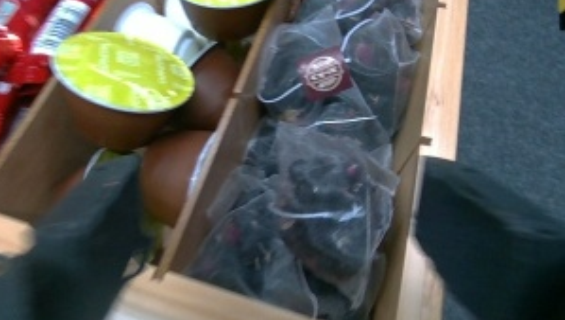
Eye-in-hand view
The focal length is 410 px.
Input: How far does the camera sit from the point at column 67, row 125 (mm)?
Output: 161 mm
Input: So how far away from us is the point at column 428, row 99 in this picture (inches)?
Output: 6.1 in
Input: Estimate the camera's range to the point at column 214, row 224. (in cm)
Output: 16.1 cm
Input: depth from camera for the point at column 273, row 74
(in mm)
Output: 178 mm
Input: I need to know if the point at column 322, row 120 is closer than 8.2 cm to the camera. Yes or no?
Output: No
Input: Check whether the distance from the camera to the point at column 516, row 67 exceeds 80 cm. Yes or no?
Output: Yes
